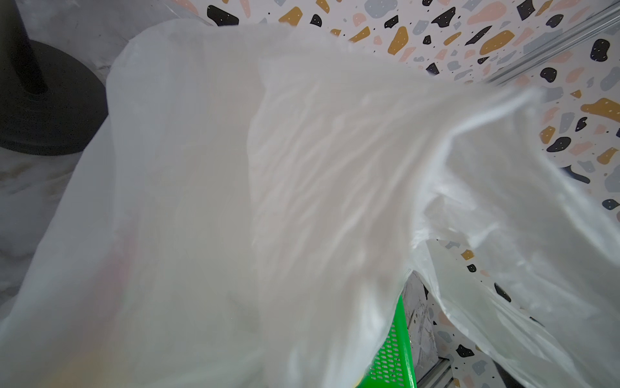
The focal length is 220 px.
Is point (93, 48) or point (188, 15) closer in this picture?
point (93, 48)

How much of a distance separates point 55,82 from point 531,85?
3.163 feet

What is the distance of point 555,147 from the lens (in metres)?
0.55

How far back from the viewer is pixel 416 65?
574 mm

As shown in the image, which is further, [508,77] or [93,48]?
[508,77]

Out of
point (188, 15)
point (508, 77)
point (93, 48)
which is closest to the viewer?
point (93, 48)

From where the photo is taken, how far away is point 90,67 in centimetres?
26.6

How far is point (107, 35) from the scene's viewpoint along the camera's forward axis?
0.935 feet

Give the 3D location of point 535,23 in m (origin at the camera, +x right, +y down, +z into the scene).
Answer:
(0.527, -0.385, 0.502)

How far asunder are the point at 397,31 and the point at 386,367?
2.030ft

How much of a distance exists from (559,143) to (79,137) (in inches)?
36.98

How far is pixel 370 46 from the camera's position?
0.51 metres

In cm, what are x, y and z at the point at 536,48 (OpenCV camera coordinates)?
(59.5, -37.4, 56.6)

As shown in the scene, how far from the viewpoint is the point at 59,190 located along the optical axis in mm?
223

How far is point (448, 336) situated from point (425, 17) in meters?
0.79

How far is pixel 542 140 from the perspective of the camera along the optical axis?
0.57 metres

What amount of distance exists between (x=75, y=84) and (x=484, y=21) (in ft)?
2.42

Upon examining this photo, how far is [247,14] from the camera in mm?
412

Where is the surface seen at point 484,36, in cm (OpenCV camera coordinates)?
(42.4, -36.9, 51.8)

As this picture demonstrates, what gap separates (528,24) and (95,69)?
2.750 ft

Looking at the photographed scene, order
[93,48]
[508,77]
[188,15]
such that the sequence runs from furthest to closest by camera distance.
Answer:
[508,77] > [188,15] > [93,48]

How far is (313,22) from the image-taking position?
0.44 meters
